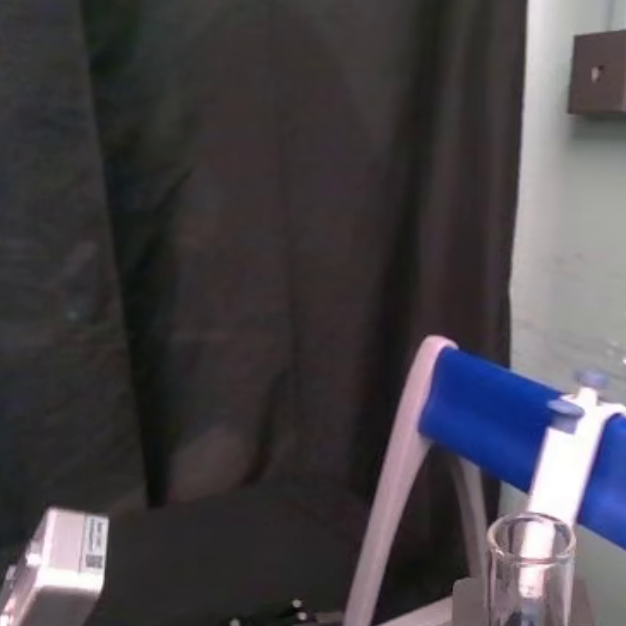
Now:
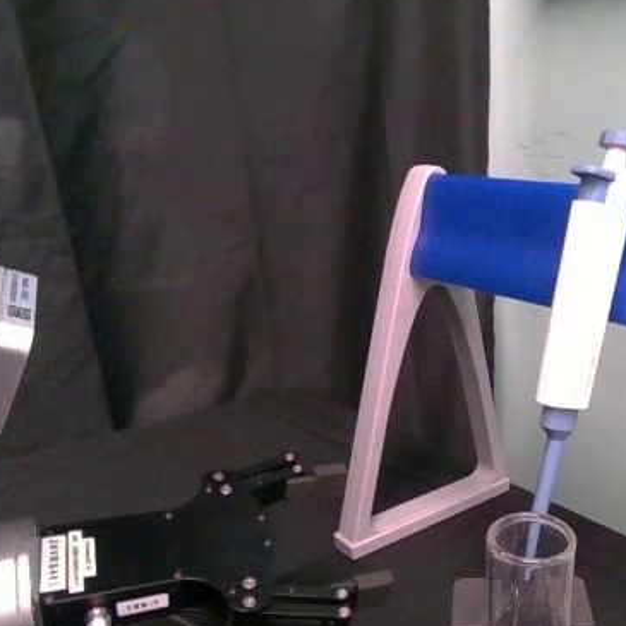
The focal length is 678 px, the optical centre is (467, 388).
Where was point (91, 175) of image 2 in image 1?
[151, 288]
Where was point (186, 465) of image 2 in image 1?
[210, 551]
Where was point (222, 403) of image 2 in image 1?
[248, 484]
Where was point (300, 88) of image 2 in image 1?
[343, 210]
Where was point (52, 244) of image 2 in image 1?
[113, 348]
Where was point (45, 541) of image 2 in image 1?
out of view
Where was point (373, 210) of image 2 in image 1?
[400, 316]
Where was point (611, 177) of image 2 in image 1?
[581, 413]
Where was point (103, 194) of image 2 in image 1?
[160, 304]
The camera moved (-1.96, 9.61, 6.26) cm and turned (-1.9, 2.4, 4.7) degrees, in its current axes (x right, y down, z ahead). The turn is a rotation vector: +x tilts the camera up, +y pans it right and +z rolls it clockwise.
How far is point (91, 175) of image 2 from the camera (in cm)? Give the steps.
Same point in image 1: (151, 288)
Lens distortion: small
Without the rotation = (151, 288) rotated by (1.9, -2.4, -4.7) degrees = (106, 291)
Disparity in y = 291 − 175 = 116 px
Pixels from centre = 291 − 388 = -97 px
Depth = (focal length × move down − pixels from centre × move ahead) ÷ disparity = (678 × 9.61 − (-97) × 6.26) ÷ 116 = (6515.58 − (-607.22)) ÷ 116 = 7122.8 ÷ 116 = 61.4 cm
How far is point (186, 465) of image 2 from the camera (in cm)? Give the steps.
Same point in image 1: (210, 551)
Lens distortion: small
Without the rotation = (210, 551) rotated by (1.9, -2.4, -4.7) degrees = (193, 552)
Disparity in y = 552 − 465 = 87 px
Pixels from centre = 552 − 388 = 164 px
Depth = (focal length × move down − pixels from centre × move ahead) ÷ disparity = (678 × 9.61 − 164 × 6.26) ÷ 87 = (6515.58 − 1026.64) ÷ 87 = 5488.94 ÷ 87 = 63.1 cm
